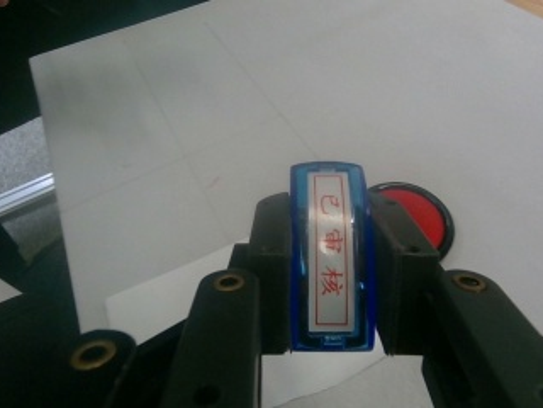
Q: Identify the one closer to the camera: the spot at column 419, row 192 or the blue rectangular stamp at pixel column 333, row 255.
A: blue rectangular stamp at pixel column 333, row 255
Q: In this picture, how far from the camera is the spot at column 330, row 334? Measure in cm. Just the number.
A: 8.1
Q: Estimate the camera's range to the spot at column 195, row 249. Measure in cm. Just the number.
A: 26.3
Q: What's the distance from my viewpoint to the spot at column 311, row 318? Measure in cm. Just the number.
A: 8.1
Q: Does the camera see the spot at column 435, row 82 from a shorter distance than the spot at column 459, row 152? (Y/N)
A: N.
